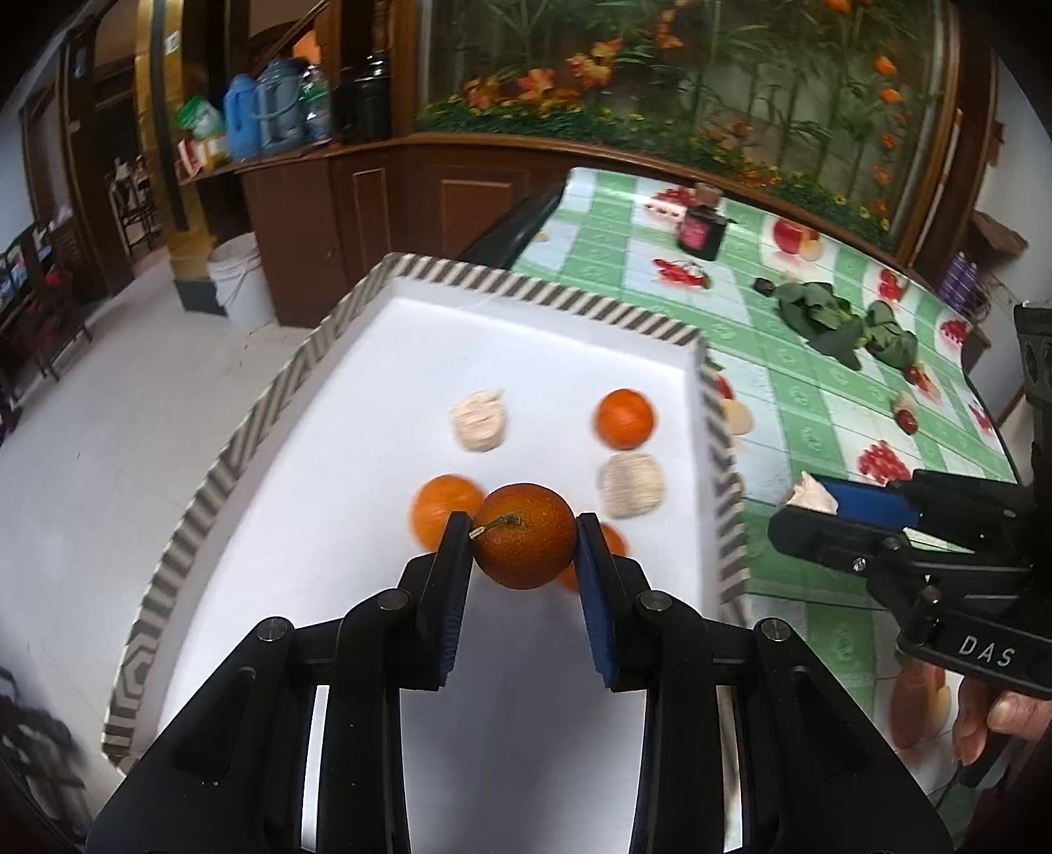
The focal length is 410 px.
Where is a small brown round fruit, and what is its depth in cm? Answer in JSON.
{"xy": [527, 540], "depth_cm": 10.8}
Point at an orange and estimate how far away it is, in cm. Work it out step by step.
Position in the image: (447, 493)
Opposite edges: (413, 532), (470, 481)
Span in pixels = √((470 - 413)² + (532 - 481)²) = 76 px
Physical span ≈ 3.1 cm
Depth = focal length · physical span / span in pixels = 410 · 3.1 / 76 = 16.7 cm
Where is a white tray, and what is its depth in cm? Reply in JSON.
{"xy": [520, 757], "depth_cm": 11.7}
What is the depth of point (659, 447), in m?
0.23
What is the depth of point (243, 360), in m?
1.34
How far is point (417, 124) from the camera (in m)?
1.01
